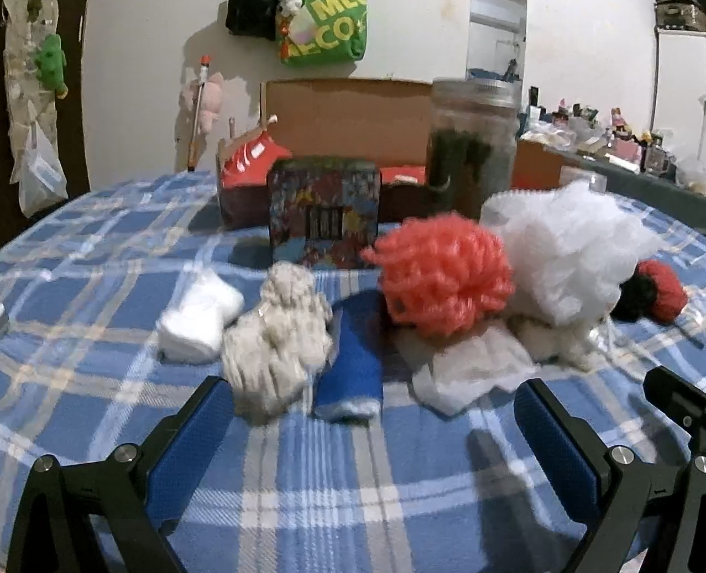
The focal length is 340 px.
| far object the spot at (357, 387) vs the spot at (555, 366) | the spot at (555, 366) |
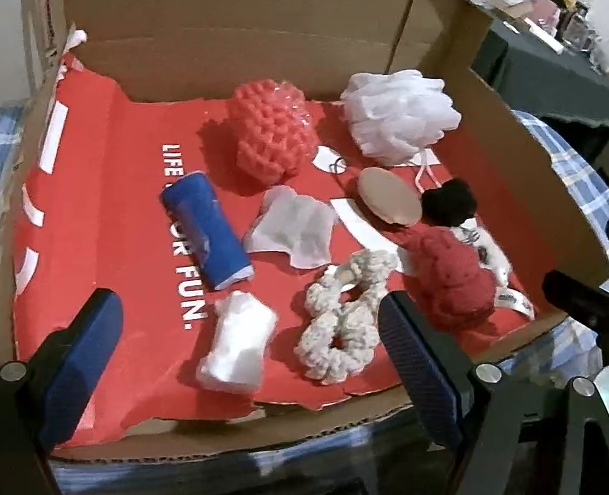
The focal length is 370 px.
| far object the spot at (21, 124) vs the spot at (38, 187) | the spot at (21, 124) |
